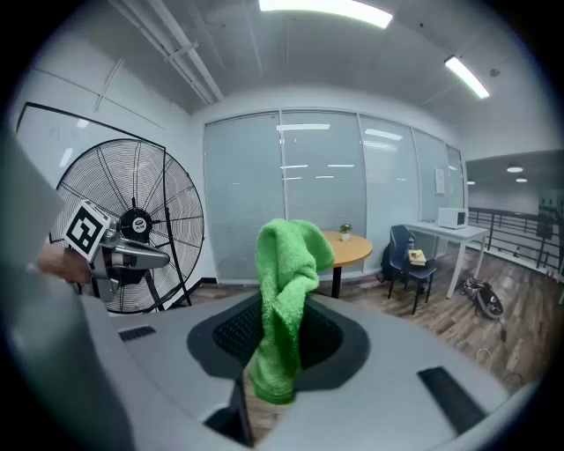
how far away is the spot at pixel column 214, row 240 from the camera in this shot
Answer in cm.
Depth: 173.7 cm.
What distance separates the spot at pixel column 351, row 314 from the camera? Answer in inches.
Approximately 2.5 in.
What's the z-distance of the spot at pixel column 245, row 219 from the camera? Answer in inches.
Looks like 66.2 in.
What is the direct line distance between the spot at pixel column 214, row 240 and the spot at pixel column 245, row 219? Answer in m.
Straight line: 0.557 m.
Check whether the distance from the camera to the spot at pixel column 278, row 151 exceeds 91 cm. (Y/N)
Y
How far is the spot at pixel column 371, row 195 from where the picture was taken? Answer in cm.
About 162.0 cm.
